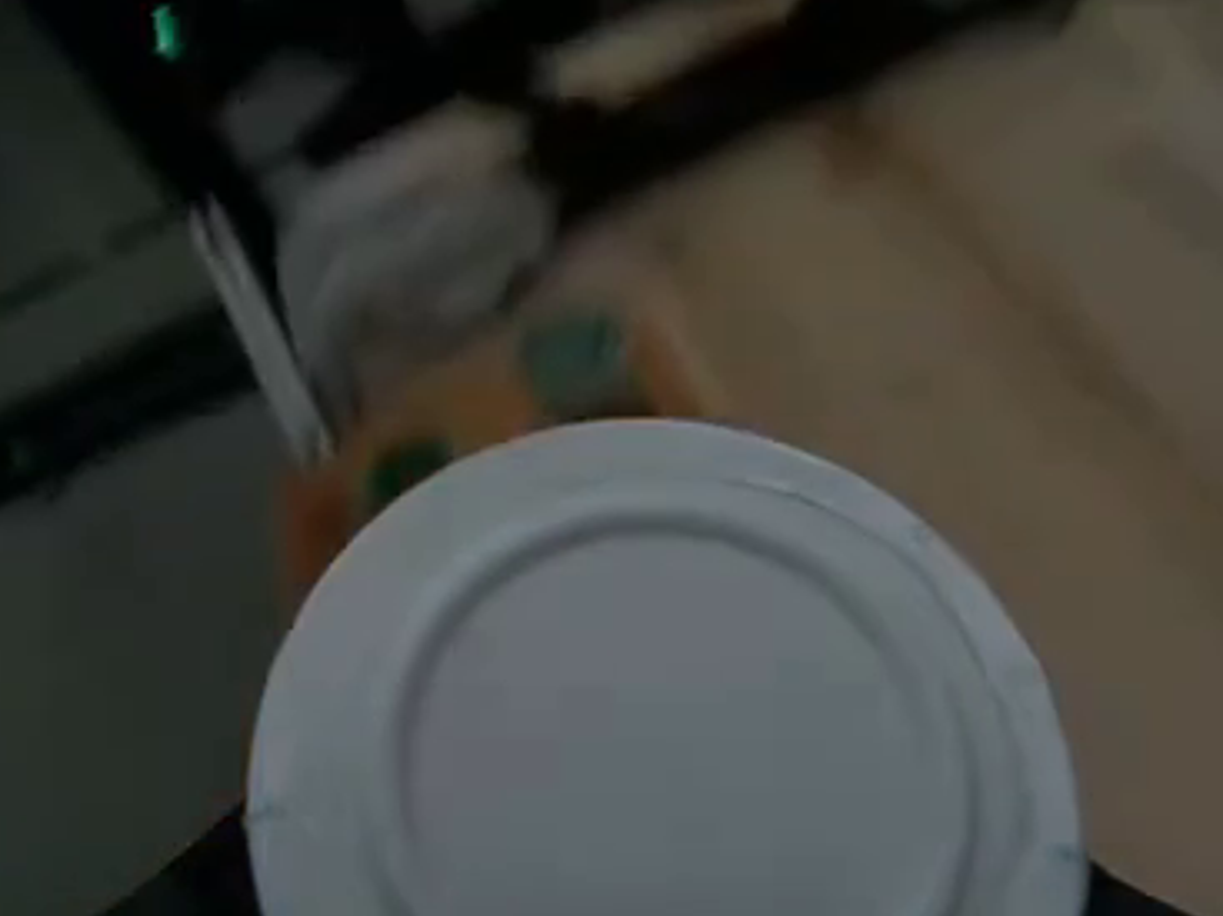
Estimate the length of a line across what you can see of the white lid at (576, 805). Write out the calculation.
True size ≈ 4.8 cm
Edge pixels: (251, 809), (1070, 801)
Size in pixels = √((1070 − 251)² + (809 − 801)²) = 819 px
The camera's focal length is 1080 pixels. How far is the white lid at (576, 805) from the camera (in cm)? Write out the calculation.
Depth = focal length × true size / size in pixels = 1080 × 4.8 / 819 = 6.3 cm
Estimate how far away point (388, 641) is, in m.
0.07
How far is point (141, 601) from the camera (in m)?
1.91
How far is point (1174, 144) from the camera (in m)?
0.50
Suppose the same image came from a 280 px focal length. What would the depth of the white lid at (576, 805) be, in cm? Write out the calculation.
Depth = focal length × true size / size in pixels = 280 × 4.8 / 819 = 1.6 cm
